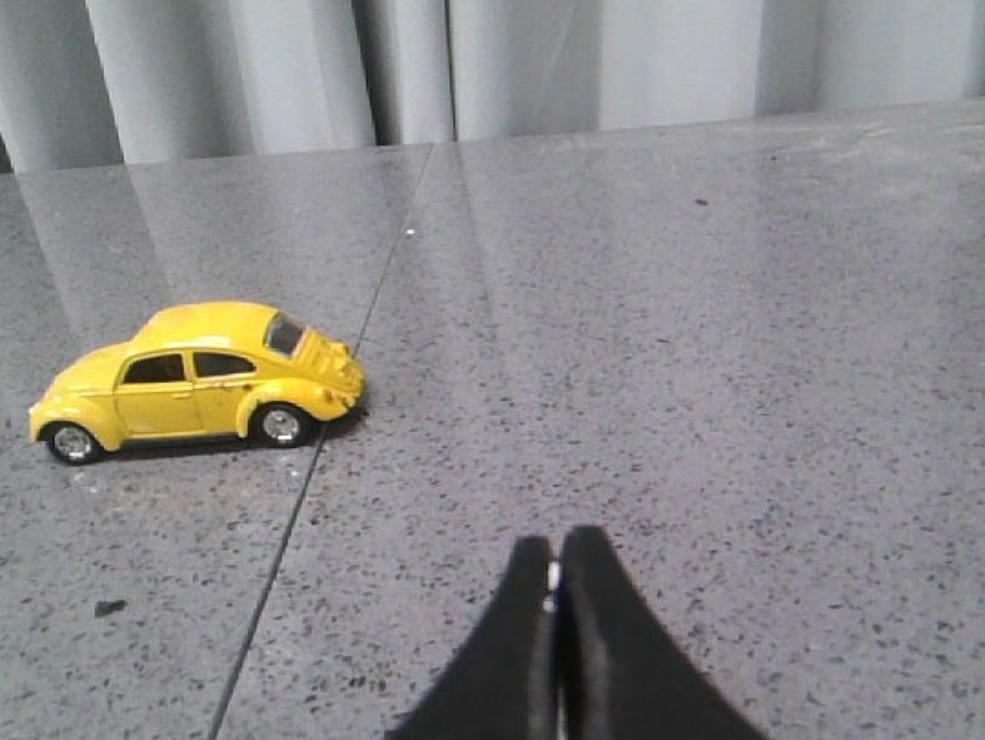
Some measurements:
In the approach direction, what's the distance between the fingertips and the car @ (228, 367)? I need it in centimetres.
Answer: 17.3
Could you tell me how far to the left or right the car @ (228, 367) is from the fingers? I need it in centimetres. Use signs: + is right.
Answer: -11.0
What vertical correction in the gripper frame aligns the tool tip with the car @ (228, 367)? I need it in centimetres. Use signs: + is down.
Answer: 3.5
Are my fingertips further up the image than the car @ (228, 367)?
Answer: no
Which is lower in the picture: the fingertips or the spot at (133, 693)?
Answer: the spot at (133, 693)
